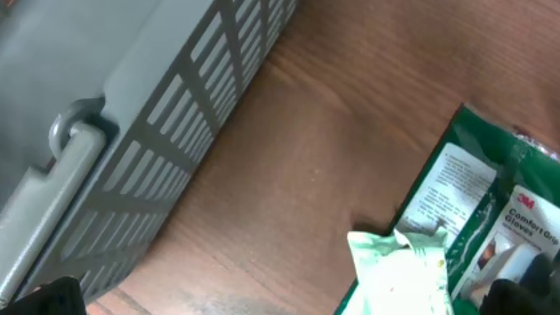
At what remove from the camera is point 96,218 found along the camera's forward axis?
18.7 cm

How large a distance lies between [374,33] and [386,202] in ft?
0.547

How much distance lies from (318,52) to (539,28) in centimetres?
22.1

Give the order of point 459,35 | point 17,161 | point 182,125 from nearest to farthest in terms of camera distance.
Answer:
1. point 182,125
2. point 17,161
3. point 459,35

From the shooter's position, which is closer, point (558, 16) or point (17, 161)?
point (17, 161)

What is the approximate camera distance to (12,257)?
13.1 centimetres

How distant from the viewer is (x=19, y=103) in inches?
15.77

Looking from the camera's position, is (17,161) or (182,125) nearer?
(182,125)

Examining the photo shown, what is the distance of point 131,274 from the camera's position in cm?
38.9

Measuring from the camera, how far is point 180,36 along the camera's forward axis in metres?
0.142

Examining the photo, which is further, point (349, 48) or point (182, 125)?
point (349, 48)

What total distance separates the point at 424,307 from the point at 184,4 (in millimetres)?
300

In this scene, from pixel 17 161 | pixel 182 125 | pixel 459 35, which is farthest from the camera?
pixel 459 35

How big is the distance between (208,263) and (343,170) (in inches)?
5.90

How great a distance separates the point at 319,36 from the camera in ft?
1.403

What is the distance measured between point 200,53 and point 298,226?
229mm

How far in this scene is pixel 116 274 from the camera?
0.308 meters

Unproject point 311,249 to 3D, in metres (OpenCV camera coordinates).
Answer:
(0.029, 0.082, 0.390)

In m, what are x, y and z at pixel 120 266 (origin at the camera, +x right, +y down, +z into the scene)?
(-0.112, 0.076, 0.302)

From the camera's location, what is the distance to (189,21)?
143mm

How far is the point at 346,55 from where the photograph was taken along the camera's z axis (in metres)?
0.423

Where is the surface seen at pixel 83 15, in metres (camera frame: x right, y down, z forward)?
(-0.191, -0.138, 0.414)

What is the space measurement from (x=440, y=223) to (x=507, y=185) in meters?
0.069
